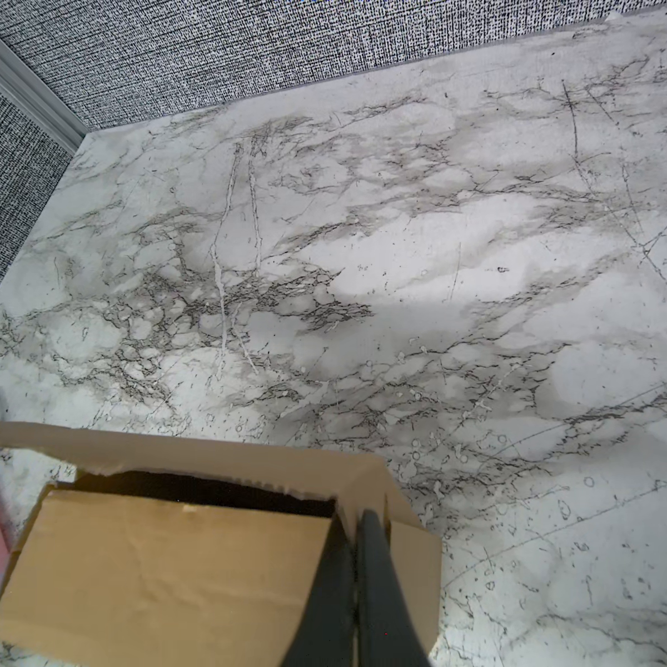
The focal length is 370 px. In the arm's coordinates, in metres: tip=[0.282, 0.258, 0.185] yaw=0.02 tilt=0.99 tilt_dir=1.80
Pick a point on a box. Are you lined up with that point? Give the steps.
Box: at (165, 557)
Spot straight below the gripper: (438, 529)
Gap right in the picture: about -0.068 m
Gap up in the picture: about -0.007 m
Picture right, in the arm's axes = (cos(yaw), sin(yaw)) = (cos(0.02), sin(0.02)) = (1.000, 0.020)
Picture up, in the arm's axes = (-sin(yaw), cos(yaw)) = (-0.020, 1.000)
Move = gap right * picture right + gap up * picture up = -0.068 * (1.000, 0.020) + (-0.007) * (-0.020, 1.000) = (-0.068, -0.008) m
Goal = tip + move = (0.282, 0.258) + (-0.068, -0.008) = (0.214, 0.250) m
Length of the move = sqrt((-0.068)^2 + (-0.008)^2) = 0.068 m
Lined up (within 0.02 m)? 0.068 >= 0.02, so no
